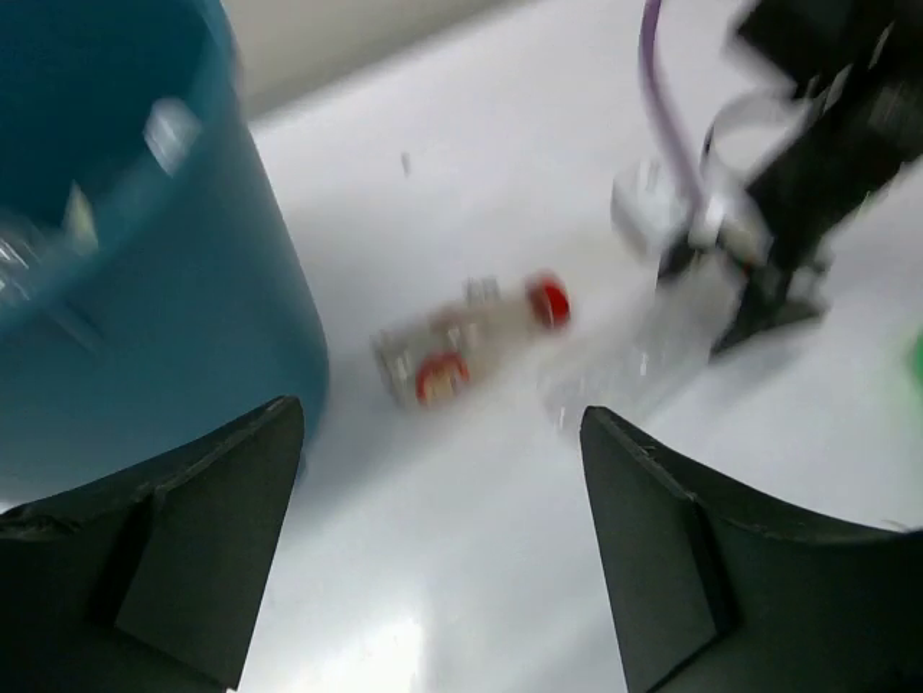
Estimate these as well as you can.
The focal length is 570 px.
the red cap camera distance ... 42.3 centimetres
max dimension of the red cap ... 4.1 centimetres
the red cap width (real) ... 2.7 centimetres
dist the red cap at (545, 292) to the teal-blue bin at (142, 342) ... 28.4 centimetres
